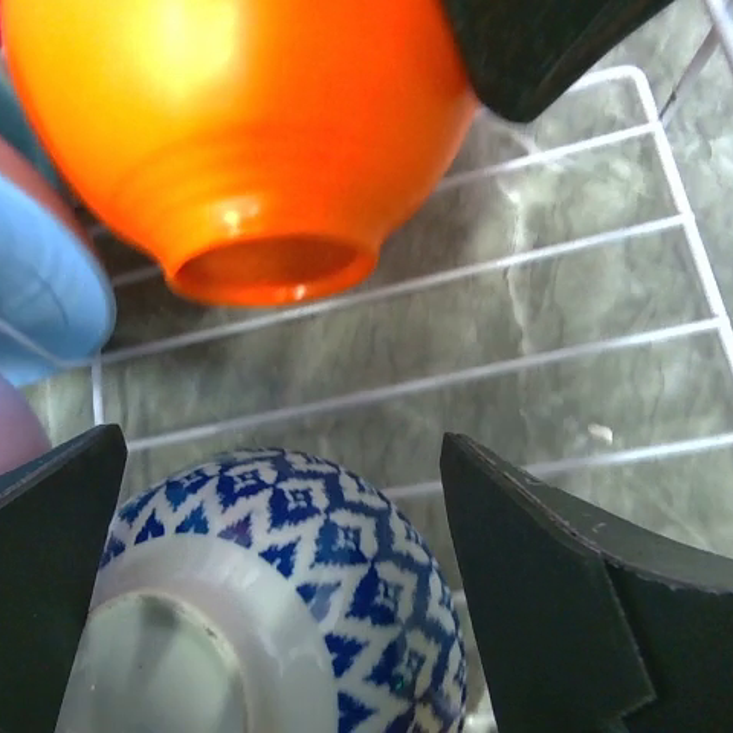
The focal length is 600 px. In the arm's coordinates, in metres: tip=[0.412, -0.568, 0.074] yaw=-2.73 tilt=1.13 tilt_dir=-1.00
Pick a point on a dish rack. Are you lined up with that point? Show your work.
Dish rack: at (309, 408)
Where the gripper would land if lowered vertically: (338, 458)
Gap right in the image ≈ -0.010 m
Gap up in the image ≈ 0.016 m
Image right, in the arm's axes = (cos(yaw), sin(yaw)) = (cos(-2.73), sin(-2.73)) = (-0.916, -0.400)
Image up, in the arm's axes = (-sin(yaw), cos(yaw)) = (0.400, -0.916)
Move = gap right × image right + gap up × image up = -0.010 × (-0.916, -0.400) + 0.016 × (0.400, -0.916) = (0.016, -0.011) m
New position = tip + move = (0.412, -0.568) + (0.016, -0.011) = (0.428, -0.579) m
Distance to move = √(0.016² + (-0.011)²) = 0.019 m
Lined up (within 0.02 m)? 0.019 < 0.02, so yes
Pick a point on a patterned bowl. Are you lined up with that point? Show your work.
Patterned bowl: at (271, 599)
Where the gripper would land if lowered vertically: (338, 458)
Gap right in the image ≈ 0.012 m, ignoring height (the point only appears left of the landing spot because of the viewpoint)
Gap up in the image ≈ -0.032 m
Image right, in the arm's axes = (cos(yaw), sin(yaw)) = (cos(-2.73), sin(-2.73)) = (-0.916, -0.400)
Image up, in the arm's axes = (-sin(yaw), cos(yaw)) = (0.400, -0.916)
Move = gap right × image right + gap up × image up = 0.012 × (-0.916, -0.400) + (-0.032) × (0.400, -0.916) = (-0.024, 0.025) m
New position = tip + move = (0.412, -0.568) + (-0.024, 0.025) = (0.388, -0.543) m
Distance to move = √((-0.024)² + 0.025²) = 0.035 m
Lined up (within 0.02 m)? 0.035 ≥ 0.02, so no
